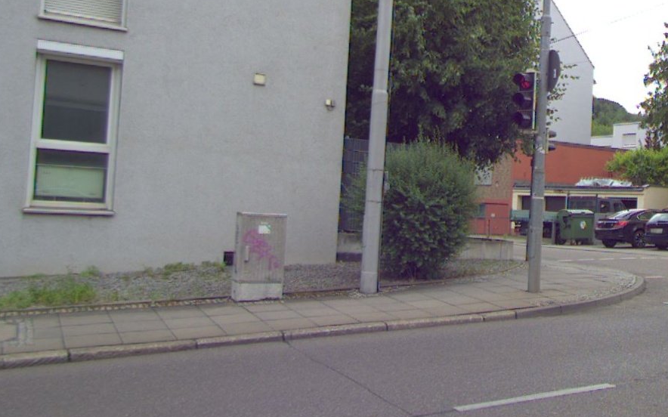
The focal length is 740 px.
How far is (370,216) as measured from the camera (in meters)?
10.6

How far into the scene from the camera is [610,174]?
3689 cm

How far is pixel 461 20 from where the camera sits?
566 inches

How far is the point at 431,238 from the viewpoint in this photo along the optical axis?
11.2 meters

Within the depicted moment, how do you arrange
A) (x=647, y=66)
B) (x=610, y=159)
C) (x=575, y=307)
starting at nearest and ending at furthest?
(x=575, y=307)
(x=610, y=159)
(x=647, y=66)

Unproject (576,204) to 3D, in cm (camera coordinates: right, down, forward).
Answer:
(1012, -14, 2999)

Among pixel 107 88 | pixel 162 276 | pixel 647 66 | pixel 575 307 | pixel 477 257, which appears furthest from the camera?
pixel 647 66

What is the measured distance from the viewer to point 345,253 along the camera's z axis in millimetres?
13719

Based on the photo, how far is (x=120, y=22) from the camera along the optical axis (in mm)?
12003

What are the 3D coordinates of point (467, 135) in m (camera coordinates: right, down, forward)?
(2.61, -1.36, 14.30)

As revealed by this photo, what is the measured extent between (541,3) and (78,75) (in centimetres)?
708

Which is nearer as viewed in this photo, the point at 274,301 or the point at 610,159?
the point at 274,301

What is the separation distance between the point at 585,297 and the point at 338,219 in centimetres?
514

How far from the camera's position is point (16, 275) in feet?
37.4

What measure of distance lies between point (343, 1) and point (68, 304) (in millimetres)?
6836

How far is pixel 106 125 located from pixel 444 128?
6.25 meters

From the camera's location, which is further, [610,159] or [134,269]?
[610,159]

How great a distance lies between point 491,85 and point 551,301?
5518 mm

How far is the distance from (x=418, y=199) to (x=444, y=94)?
3.90 meters

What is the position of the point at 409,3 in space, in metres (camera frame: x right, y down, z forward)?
(1.42, -3.70, 13.78)

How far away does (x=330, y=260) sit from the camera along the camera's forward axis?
1326 cm

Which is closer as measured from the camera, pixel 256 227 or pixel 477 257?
pixel 256 227

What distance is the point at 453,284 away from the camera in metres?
10.8
